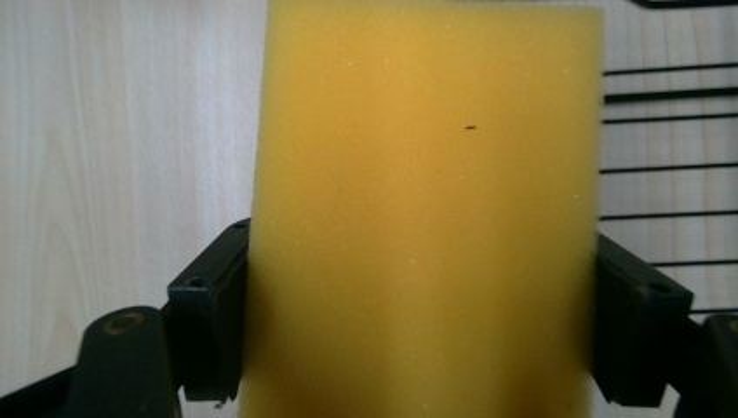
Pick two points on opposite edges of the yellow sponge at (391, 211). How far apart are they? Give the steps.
Physical size ~ 6.1 cm
Edges: (253, 205), (594, 220)
Size in pixels = sqrt((594 - 253)**2 + (220 - 205)**2) = 341 px
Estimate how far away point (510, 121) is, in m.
0.06
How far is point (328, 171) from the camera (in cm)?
6.2
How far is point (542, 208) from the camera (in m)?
0.06
